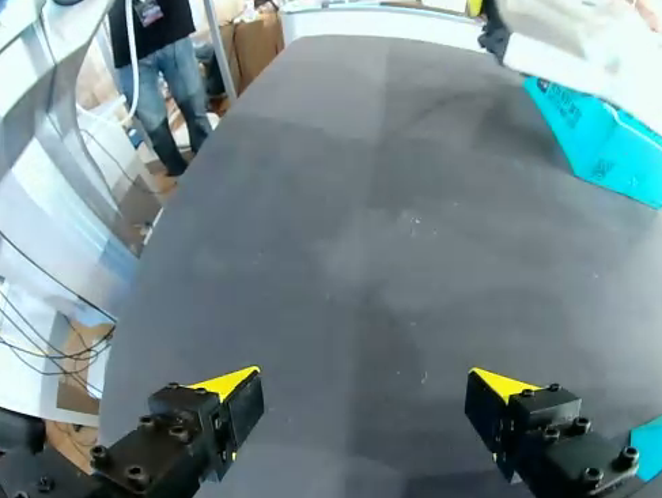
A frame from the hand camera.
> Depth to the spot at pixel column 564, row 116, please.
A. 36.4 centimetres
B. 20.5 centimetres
A. 36.4 centimetres
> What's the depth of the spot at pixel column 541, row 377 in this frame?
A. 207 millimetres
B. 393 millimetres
A. 207 millimetres
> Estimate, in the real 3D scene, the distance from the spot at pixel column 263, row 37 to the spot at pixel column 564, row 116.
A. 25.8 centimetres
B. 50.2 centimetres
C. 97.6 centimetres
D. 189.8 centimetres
D. 189.8 centimetres
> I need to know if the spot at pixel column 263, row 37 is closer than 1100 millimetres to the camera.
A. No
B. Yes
A. No
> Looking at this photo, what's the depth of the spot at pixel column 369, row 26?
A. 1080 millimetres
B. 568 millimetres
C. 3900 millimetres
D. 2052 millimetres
A. 1080 millimetres
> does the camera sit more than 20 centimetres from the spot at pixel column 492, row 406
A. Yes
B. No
B. No
